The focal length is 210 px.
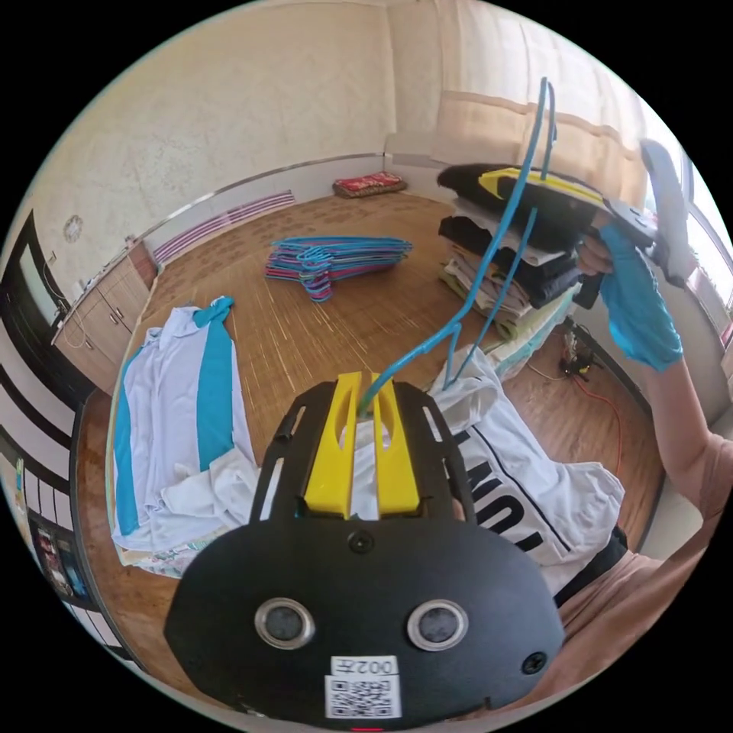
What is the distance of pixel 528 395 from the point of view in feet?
3.02

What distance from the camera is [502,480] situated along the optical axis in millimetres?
240

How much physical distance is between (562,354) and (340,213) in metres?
1.64

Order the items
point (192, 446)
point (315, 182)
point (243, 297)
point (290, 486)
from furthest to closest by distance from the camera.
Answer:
point (315, 182) → point (243, 297) → point (192, 446) → point (290, 486)

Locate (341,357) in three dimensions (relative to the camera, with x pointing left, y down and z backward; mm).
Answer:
(58, -29, -447)

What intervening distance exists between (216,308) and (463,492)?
0.75 meters

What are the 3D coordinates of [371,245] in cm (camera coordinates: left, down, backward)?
(-0.6, -35.0, -54.0)

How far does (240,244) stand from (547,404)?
1.92m

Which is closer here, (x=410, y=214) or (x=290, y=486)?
(x=290, y=486)

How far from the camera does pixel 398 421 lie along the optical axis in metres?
0.09

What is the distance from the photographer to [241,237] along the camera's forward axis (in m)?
1.09

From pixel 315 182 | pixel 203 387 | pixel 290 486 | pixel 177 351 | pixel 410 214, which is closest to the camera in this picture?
pixel 290 486

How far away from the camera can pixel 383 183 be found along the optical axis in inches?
53.66

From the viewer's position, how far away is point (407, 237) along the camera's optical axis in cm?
82.0

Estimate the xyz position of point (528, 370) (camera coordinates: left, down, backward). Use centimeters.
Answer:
(-88.0, -0.5, -100.0)

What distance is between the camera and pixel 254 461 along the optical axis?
327mm

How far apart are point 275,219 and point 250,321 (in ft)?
3.98

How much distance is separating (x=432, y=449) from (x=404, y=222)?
3.903 ft

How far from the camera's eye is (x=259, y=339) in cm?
50.2

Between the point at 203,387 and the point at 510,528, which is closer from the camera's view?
the point at 510,528

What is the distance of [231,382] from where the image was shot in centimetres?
42.7

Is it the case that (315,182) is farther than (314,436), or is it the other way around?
(315,182)

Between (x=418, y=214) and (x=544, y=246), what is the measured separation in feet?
3.40
